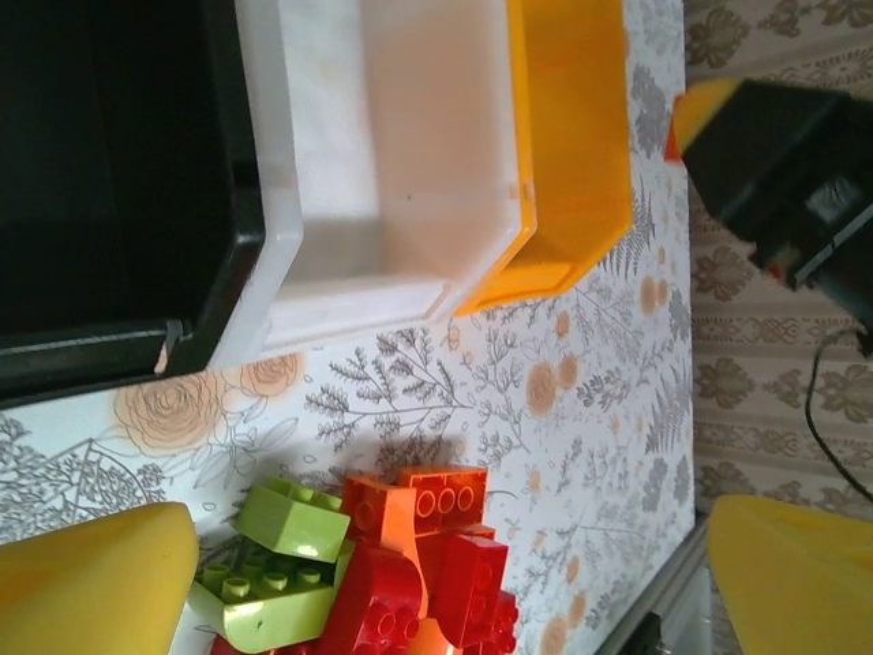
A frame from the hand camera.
[request] Which side of the frame, right or left, is free of the black bin at (x=109, y=164)?
[reply] Right.
[request] Would nudging the camera rightward bring the black bin at (x=109, y=164) closer to the middle of the view?
[reply] No.
